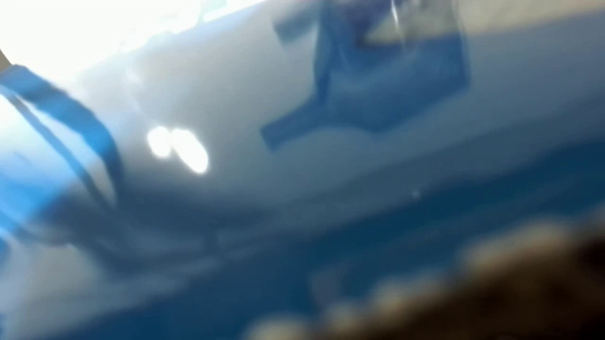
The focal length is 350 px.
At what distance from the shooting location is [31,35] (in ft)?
0.714

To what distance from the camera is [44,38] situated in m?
0.220

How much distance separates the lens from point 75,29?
0.220m

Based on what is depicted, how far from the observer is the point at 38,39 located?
0.720ft

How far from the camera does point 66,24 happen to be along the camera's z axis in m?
0.218

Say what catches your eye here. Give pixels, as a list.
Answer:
- scooper (393, 85)
